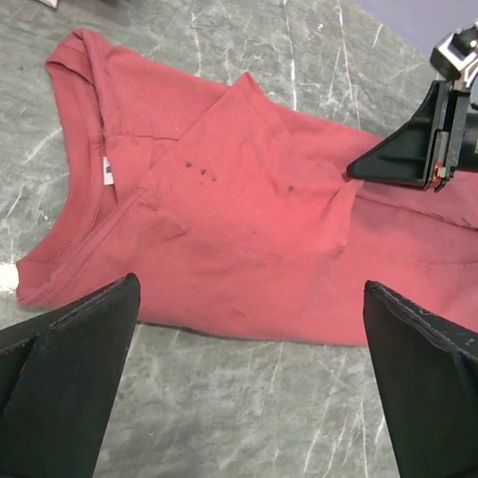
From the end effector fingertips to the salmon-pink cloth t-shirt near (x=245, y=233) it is 224 millimetres.
